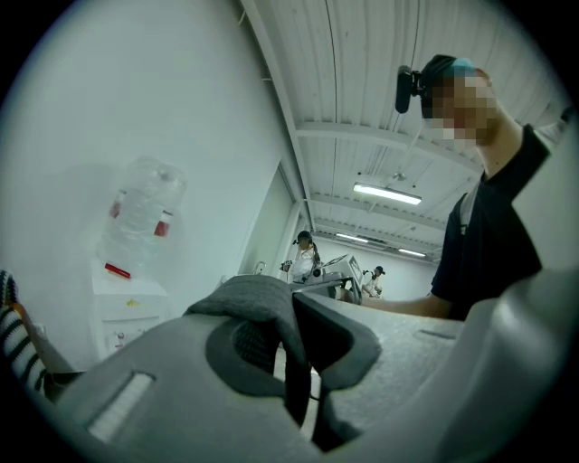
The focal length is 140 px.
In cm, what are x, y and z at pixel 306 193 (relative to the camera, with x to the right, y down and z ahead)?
(40.0, -81.7, 306.0)

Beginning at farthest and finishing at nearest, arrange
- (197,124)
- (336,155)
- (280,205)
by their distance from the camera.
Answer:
(280,205) → (336,155) → (197,124)

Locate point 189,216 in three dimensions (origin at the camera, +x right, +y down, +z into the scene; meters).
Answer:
(-0.650, -0.079, 0.780)

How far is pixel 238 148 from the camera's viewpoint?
104.8cm

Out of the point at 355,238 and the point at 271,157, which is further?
the point at 355,238

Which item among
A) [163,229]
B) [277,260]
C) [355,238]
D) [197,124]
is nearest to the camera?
[163,229]

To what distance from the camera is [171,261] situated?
2.273ft

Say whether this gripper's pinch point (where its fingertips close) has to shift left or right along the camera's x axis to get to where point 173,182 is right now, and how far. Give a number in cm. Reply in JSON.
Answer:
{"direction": "left", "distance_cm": 47.0}

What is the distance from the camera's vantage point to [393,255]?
4.282 m

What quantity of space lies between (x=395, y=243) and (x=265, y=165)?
4772 millimetres

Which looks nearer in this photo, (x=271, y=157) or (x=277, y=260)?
(x=271, y=157)

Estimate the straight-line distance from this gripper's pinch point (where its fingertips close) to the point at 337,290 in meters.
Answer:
0.141

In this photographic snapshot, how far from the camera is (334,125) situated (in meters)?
1.458

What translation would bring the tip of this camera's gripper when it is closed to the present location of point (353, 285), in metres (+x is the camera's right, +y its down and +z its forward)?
(0.107, 0.048, 0.110)

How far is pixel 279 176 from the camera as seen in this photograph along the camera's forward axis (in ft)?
7.538

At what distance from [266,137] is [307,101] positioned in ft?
2.329

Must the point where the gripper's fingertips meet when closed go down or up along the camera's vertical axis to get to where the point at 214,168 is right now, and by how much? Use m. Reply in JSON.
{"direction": "up", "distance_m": 0.494}

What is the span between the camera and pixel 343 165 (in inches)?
86.41

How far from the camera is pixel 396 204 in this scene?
2598 millimetres

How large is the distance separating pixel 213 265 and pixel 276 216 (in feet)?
5.360

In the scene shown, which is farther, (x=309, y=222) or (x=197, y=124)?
(x=309, y=222)

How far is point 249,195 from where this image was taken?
136.3 cm

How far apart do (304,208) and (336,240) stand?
6.683ft

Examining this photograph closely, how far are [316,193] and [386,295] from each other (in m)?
4.304

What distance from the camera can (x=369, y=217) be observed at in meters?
3.513

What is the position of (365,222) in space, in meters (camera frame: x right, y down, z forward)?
(2.360, -0.175, 3.907)

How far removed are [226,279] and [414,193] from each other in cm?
331.9
